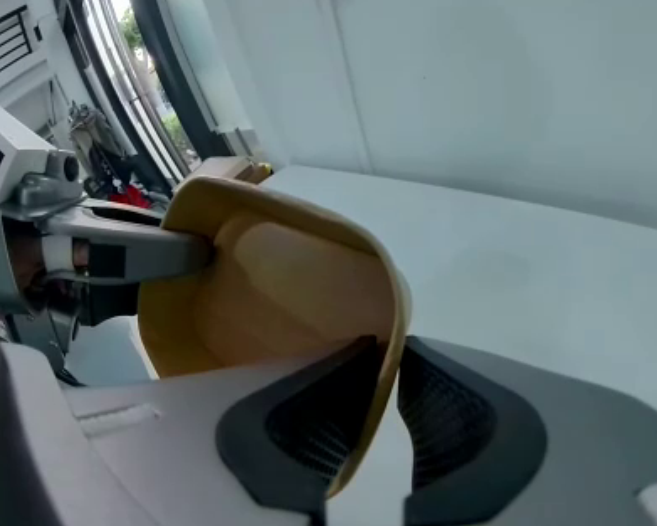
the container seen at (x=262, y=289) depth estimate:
0.166 m
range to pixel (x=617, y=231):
0.240 m
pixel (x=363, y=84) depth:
0.447 m
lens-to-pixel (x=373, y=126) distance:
0.515 m
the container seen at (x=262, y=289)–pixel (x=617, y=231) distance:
0.499 m
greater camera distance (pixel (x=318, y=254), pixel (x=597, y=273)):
pixel (x=597, y=273)
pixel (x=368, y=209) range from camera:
0.499 m
